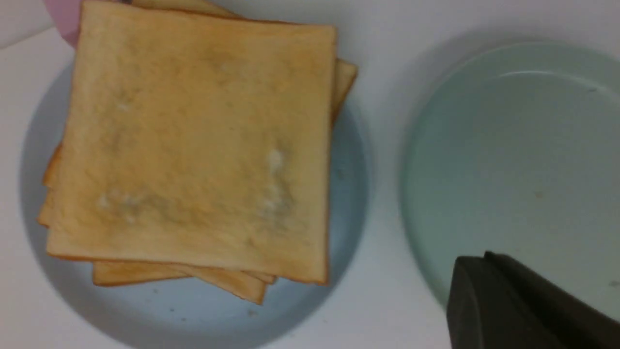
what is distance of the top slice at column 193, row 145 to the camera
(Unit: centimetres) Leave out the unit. 21.4
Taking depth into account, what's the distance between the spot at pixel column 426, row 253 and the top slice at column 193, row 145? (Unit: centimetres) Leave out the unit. 14.7
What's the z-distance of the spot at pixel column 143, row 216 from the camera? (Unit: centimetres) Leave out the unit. 20.6
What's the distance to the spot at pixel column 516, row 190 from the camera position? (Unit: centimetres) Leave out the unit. 27.1
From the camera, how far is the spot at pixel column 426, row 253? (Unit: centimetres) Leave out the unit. 26.0
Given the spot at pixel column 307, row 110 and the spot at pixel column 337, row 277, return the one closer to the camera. spot at pixel column 307, row 110
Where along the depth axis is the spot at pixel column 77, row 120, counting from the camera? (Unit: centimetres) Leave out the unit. 21.1
